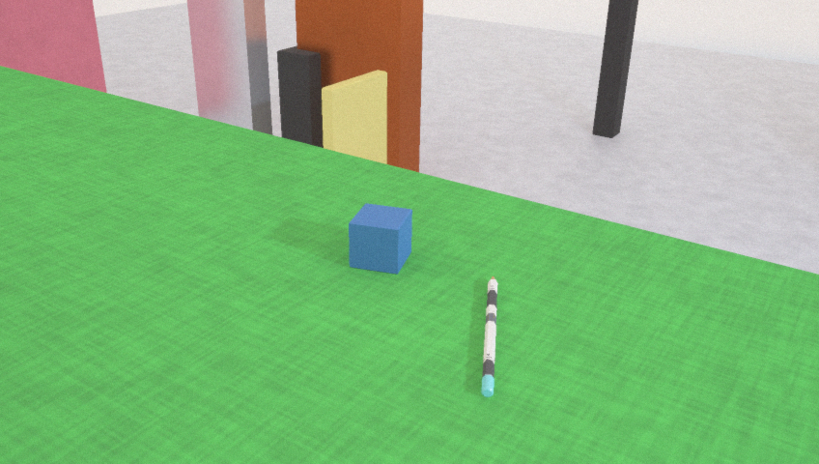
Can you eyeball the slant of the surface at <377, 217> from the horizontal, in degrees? 0 degrees
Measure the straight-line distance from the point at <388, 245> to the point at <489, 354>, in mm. 139 millimeters
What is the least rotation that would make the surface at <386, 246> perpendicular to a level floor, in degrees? 0 degrees
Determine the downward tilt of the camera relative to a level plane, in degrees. 25 degrees
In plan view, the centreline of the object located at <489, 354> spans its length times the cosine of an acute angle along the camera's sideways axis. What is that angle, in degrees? 83 degrees
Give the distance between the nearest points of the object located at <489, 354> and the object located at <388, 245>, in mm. 72 millimeters
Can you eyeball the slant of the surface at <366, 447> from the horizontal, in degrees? 0 degrees
